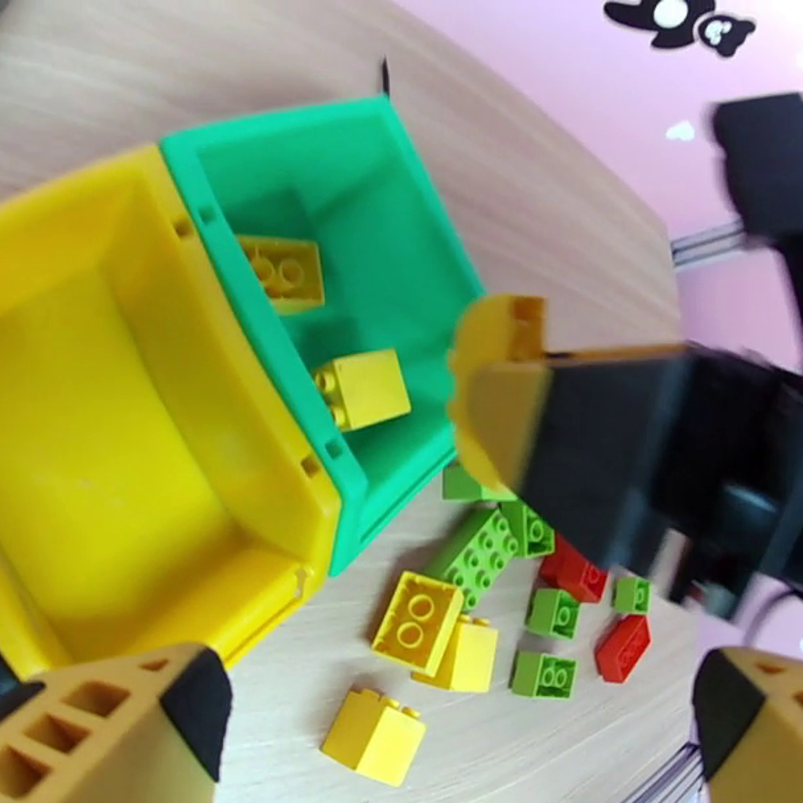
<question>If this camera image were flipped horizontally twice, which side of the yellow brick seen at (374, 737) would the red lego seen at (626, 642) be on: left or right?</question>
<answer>right</answer>
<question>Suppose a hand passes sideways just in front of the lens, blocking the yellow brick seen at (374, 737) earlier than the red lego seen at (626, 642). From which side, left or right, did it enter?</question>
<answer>left</answer>
